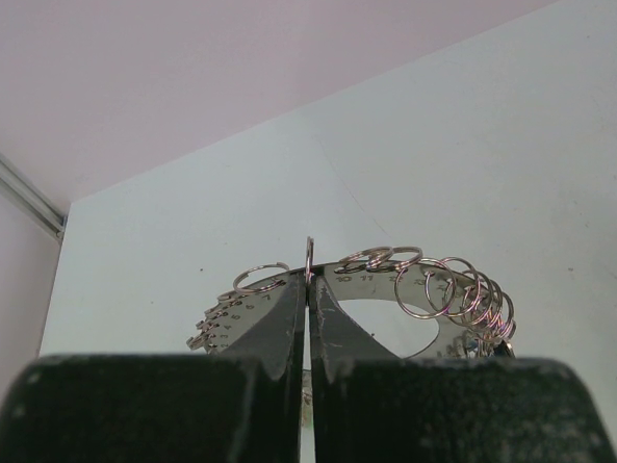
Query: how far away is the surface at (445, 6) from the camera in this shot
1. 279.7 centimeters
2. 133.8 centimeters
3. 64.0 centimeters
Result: 3
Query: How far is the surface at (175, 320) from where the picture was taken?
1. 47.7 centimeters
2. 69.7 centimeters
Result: 1
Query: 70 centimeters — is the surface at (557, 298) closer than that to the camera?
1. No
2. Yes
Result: 2
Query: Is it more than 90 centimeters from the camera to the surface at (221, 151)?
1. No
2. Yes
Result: 1
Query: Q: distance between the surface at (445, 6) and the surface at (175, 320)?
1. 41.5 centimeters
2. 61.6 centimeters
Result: 2
